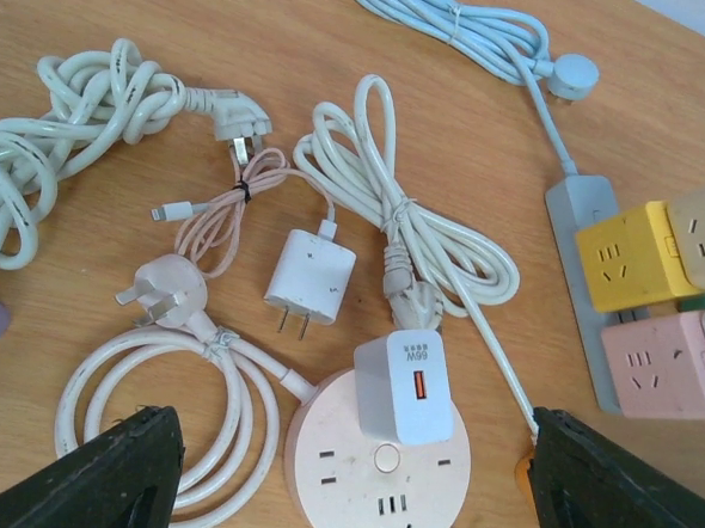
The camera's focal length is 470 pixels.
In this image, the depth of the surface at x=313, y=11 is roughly 34.7 cm.
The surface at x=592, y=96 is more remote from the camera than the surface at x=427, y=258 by 12.3 cm.
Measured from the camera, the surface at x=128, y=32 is 29.7 cm away.
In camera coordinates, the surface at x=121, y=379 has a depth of 23.9 cm.
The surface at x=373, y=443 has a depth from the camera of 24.5 cm.
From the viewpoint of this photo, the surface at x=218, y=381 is 25.6 cm away.
